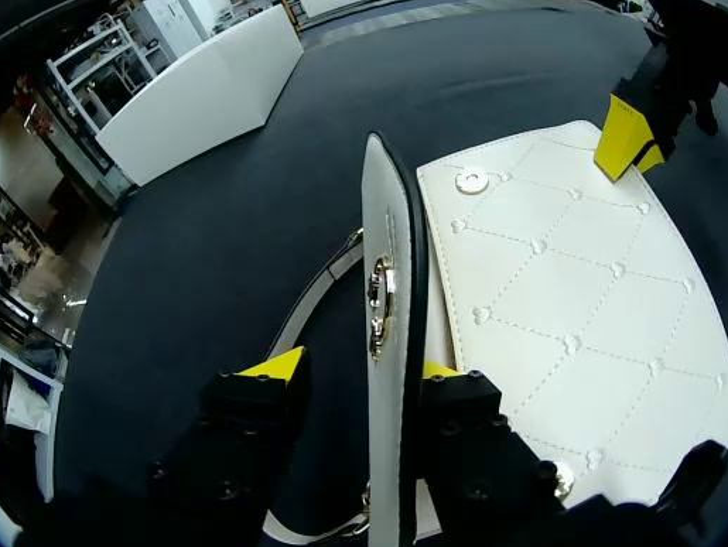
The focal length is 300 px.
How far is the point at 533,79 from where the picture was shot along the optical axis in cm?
26.7

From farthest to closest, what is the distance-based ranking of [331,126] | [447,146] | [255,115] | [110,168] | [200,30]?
1. [200,30]
2. [110,168]
3. [255,115]
4. [331,126]
5. [447,146]

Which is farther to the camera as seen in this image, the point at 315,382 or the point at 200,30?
the point at 200,30

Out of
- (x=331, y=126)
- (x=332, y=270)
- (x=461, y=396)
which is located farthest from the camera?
(x=331, y=126)

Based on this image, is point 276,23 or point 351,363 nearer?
point 351,363

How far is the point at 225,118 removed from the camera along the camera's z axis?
1.166ft

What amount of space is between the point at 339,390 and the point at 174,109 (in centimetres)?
43.7

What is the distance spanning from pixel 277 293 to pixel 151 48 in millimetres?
4937

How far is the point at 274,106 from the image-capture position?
0.413m

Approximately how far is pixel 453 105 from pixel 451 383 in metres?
0.292

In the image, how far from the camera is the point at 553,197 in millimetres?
137

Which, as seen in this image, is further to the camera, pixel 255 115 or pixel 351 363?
pixel 255 115

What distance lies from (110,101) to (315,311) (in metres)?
4.001

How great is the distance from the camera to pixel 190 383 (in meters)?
0.194

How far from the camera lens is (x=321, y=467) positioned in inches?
5.60

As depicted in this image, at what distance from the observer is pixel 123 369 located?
22.2 cm

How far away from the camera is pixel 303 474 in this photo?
142 millimetres

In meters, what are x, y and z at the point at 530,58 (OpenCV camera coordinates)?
(0.247, -0.298, 0.296)

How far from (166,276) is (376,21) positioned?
2.568ft

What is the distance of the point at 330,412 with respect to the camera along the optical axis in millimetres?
159

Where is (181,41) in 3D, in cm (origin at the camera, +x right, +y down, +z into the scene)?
(-284.1, -357.4, 295.3)

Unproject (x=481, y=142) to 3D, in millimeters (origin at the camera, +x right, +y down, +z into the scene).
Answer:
(106, -115, 234)

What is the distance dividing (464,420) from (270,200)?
0.260 meters
